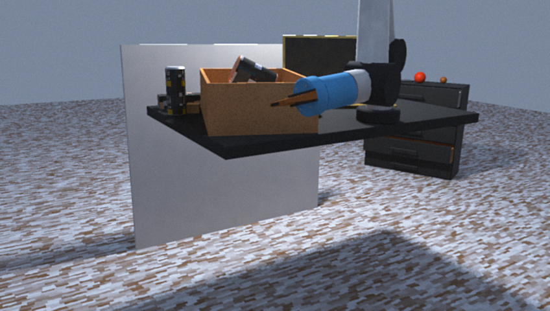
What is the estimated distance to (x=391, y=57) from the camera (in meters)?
1.12

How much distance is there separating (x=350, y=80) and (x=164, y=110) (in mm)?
654

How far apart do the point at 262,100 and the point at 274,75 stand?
0.12 meters

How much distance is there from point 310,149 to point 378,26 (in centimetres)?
114.9

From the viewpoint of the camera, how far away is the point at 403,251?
177.0cm

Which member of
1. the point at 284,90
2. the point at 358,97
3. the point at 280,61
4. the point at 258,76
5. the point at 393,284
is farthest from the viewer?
the point at 280,61

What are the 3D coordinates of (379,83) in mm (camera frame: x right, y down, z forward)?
(209, -144, 891)

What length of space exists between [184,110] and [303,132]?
0.38 metres

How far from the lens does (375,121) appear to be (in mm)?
1173

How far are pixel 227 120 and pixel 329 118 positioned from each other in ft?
1.15

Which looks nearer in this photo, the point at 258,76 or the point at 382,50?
the point at 382,50

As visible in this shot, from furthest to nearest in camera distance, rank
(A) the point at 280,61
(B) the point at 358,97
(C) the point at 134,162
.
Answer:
(A) the point at 280,61, (C) the point at 134,162, (B) the point at 358,97

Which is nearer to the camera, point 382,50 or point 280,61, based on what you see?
point 382,50

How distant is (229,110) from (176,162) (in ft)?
2.60

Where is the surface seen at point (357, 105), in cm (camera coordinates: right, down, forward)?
(25.9, -15.8, 140.3)

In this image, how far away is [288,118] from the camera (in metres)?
1.05

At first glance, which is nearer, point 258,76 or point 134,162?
point 258,76

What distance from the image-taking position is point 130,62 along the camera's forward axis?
156.0 cm

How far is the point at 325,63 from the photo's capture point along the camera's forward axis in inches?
63.75

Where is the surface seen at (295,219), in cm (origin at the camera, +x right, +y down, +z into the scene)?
(9.4, 29.3, 204.9)

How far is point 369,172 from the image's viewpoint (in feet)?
8.98

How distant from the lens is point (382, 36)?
0.95 m

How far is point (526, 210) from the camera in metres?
2.19
